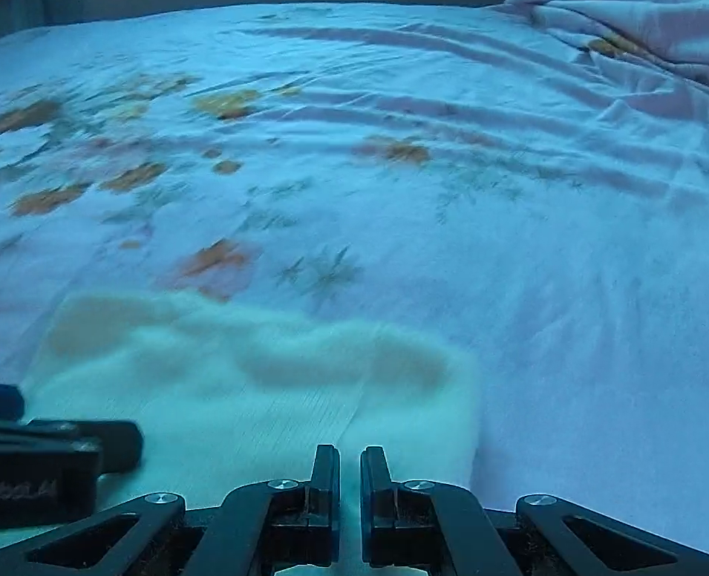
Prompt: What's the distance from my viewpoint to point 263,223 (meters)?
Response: It's roughly 0.33 m from the lens.

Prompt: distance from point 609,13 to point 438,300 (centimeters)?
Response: I'd say 61 cm.

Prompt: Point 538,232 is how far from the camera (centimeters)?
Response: About 32 cm.

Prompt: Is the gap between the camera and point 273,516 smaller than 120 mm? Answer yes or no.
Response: yes

